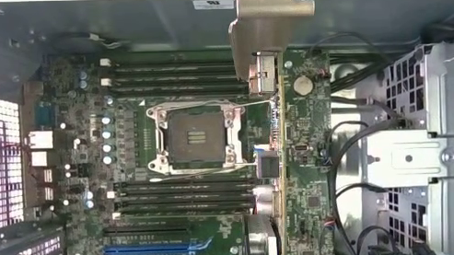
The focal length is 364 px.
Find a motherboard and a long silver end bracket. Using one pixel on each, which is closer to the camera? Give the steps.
Motherboard: at (185, 209), depth ≈ 38.2 cm
Long silver end bracket: at (264, 7), depth ≈ 12.4 cm
Compare the depths: 12.4 < 38.2
Closer: long silver end bracket
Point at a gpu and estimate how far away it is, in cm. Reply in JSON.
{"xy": [268, 254], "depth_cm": 13.1}
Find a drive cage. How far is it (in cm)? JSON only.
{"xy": [452, 163], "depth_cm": 30.9}
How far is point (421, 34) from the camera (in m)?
0.347
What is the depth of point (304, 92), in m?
0.379
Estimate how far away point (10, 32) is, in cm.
28.4
